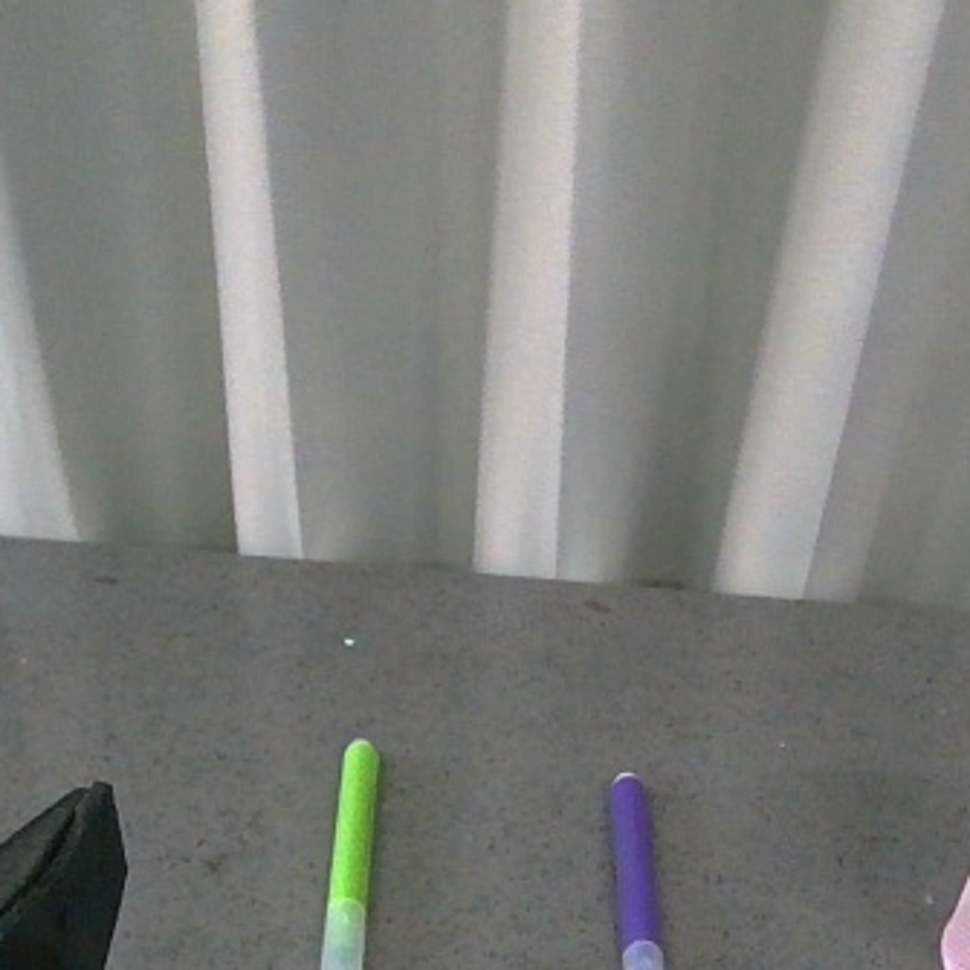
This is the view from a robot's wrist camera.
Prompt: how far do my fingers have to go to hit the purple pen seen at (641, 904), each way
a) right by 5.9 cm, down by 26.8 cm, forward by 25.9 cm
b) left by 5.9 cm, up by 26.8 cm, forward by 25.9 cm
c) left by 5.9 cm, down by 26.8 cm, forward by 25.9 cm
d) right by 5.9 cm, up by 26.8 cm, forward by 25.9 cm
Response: a

